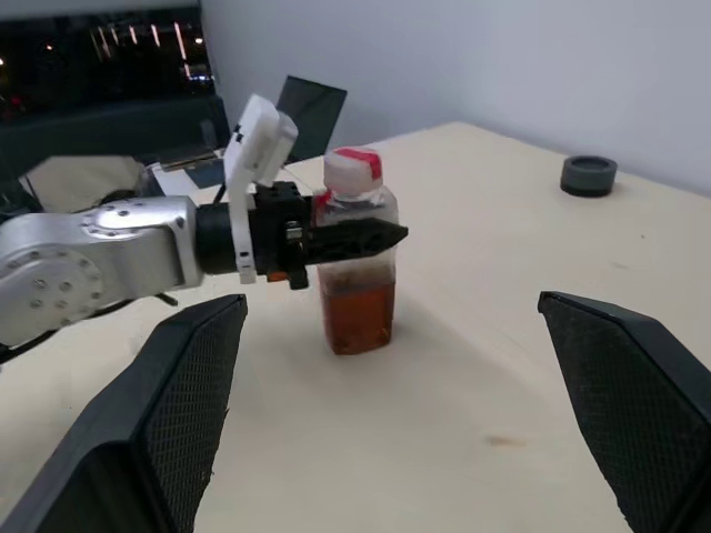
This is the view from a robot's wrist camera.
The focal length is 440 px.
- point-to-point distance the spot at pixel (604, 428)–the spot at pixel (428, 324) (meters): 0.318
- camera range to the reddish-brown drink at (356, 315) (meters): 0.339
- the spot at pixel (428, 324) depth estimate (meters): 0.394
